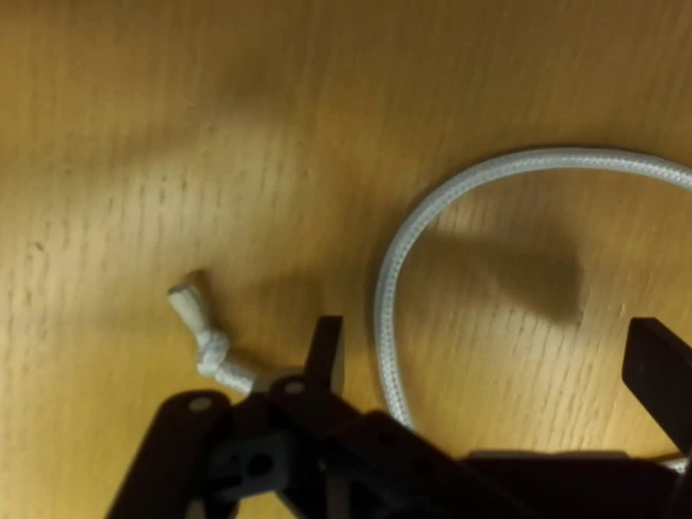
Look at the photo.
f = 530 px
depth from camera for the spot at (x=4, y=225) 15cm
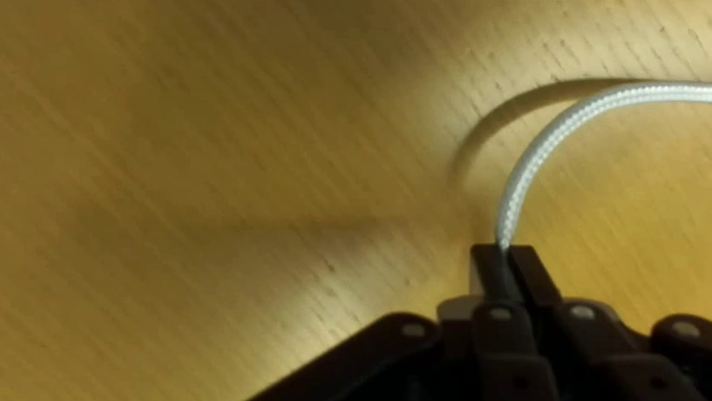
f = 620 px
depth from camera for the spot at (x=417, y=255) 20cm
